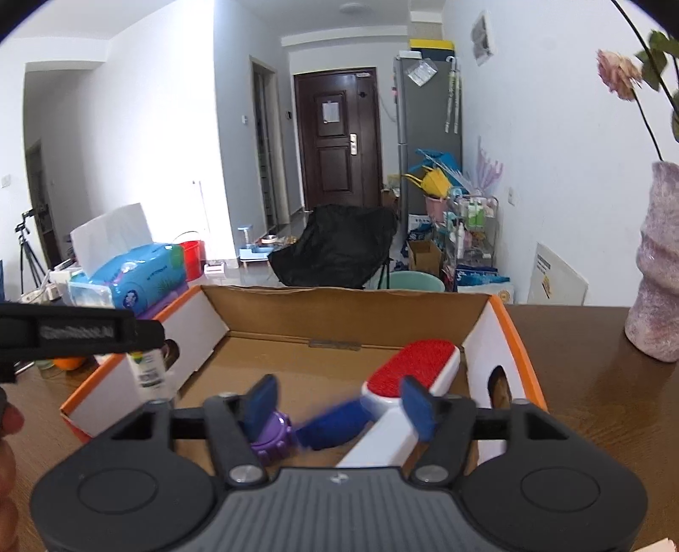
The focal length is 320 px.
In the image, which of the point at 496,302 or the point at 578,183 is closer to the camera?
the point at 496,302

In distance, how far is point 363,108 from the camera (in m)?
3.696

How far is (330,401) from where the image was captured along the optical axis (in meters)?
0.275

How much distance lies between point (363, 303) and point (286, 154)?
3.966 metres

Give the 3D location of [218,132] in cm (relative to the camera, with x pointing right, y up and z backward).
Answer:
(-98.9, 140.5, -213.0)

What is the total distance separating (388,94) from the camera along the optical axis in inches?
138.93

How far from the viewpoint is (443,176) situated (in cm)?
216.1

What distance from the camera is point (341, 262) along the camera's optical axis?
1.512 metres

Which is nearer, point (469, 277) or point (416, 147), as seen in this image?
point (469, 277)

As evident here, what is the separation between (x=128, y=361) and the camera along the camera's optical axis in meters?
0.233

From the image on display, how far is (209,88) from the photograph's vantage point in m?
1.930

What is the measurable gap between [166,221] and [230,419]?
3.040 metres

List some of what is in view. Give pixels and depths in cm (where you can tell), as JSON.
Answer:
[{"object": "blurred blue lid", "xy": [332, 429], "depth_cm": 21.0}, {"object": "red-and-white lint brush", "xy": [407, 373]}, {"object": "pink vase", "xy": [656, 276]}, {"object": "purple cap", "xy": [273, 437], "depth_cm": 21.5}]

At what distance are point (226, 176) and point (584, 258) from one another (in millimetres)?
2541

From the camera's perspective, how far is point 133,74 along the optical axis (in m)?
1.836

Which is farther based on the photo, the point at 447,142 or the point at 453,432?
the point at 447,142

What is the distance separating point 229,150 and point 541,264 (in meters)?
2.491

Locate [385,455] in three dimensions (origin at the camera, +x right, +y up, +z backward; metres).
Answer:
(0.021, -0.070, -0.138)
